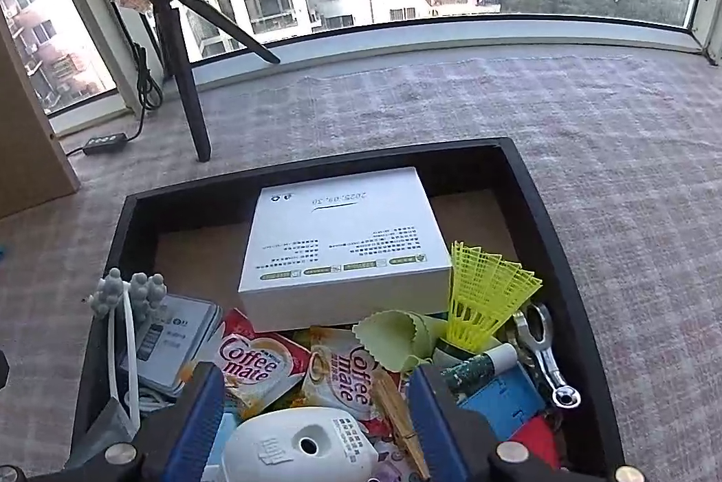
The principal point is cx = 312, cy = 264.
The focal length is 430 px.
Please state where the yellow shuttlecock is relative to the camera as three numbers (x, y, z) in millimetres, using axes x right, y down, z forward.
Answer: (99, 13, 222)
